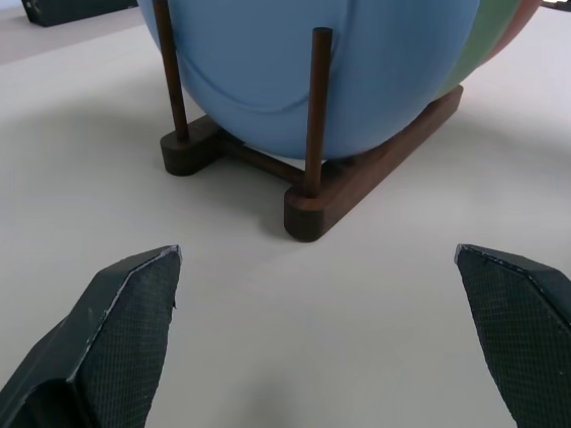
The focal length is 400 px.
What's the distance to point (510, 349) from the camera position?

Looks like 0.078 meters.

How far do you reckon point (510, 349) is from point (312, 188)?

Best guess: 0.109 meters.

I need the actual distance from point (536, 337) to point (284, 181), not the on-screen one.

Just about 0.159 meters.

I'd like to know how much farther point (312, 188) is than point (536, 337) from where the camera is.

Just about 0.105 meters.

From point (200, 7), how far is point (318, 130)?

Around 0.073 meters, point to point.

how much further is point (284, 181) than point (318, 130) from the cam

Roughly 0.059 meters.

